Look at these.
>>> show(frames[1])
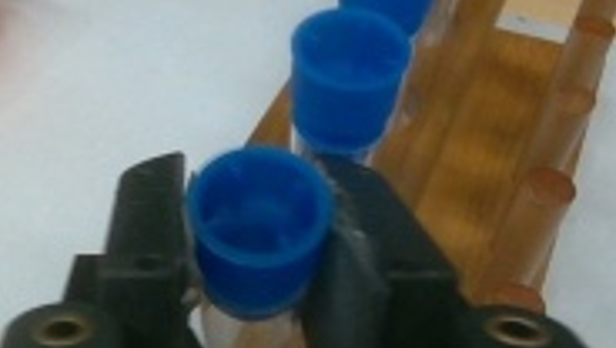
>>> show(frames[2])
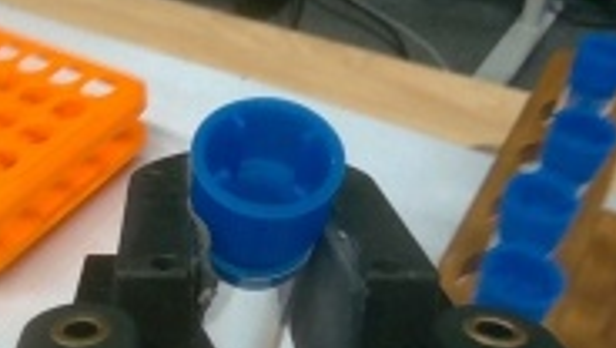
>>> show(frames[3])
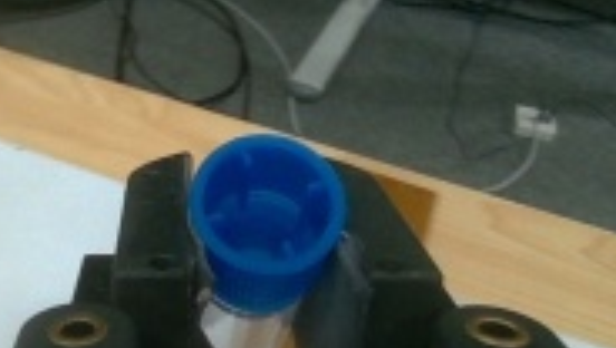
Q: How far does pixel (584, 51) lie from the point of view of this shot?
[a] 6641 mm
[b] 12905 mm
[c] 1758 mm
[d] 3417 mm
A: c
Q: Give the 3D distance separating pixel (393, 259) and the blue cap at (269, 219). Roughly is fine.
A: 17 mm
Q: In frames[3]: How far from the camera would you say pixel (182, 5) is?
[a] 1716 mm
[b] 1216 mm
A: a
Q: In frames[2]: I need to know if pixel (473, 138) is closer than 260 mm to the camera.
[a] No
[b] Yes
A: a
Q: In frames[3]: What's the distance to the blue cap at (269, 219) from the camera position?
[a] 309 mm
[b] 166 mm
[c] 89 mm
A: c
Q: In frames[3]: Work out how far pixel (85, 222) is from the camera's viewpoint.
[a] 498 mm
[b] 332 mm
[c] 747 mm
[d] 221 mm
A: b
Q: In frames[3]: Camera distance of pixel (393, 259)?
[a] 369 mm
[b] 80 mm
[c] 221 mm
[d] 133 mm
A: b
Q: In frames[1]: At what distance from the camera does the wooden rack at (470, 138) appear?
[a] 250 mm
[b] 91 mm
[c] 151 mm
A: a
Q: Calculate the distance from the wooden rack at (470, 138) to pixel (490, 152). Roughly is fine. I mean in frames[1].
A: 8 mm
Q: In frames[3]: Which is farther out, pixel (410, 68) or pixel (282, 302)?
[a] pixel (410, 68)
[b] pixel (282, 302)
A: a
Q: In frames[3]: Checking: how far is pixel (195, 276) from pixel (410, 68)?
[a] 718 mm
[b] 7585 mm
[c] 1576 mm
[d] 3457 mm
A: c
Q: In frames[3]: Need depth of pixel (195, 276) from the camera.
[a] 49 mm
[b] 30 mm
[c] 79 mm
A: c
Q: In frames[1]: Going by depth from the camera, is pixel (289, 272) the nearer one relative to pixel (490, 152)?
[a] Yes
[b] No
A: a
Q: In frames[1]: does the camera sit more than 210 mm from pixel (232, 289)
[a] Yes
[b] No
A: b
